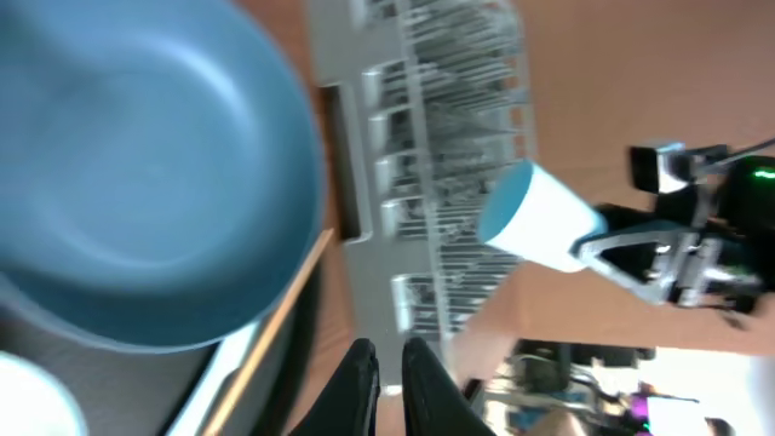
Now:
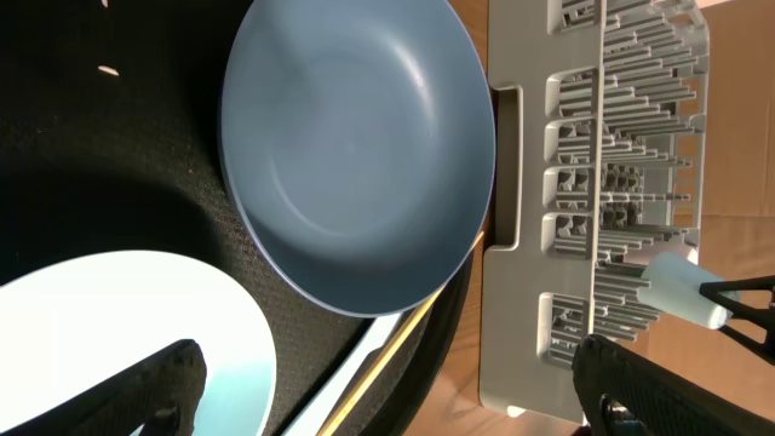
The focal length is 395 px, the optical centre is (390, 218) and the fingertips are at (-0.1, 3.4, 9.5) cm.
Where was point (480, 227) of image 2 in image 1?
[316, 227]
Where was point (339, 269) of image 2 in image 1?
[157, 304]
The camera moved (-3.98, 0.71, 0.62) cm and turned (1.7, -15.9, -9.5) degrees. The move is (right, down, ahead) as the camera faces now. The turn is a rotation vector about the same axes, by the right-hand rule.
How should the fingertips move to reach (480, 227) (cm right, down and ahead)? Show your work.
Match in image 1: (316, 227)
Lens distortion: small
Corrected for the turn = (316, 227) rotated by (-1.7, 15.9, 9.5) degrees = (425, 235)
Parallax in x = 425 - 480 = -55 px
Pixels from centre = 425 - 390 = 35 px
Depth = (focal length × move right - pixels from centre × move ahead) / parallax = (395 × (-3.98) - 35 × 0.62) / (-55) = (-1572.1 - 21.7) / (-55) = -1593.8 / (-55) = 29.0 cm
Right of the camera = (x - centre x) × depth / focal length = (480 - 390) × 29.0 / 395 = 6.6 cm
Down from the camera = (y - centre y) × depth / focal length = (227 - 218) × 29.0 / 395 = 0.7 cm
From the fingertips = (right, down, depth) - fingertips = (6.6, 0.7, 29.0) - (-0.1, 3.4, 9.5) = (6.7, -2.7, 19.5) cm
Is that point where the fingertips would close? no
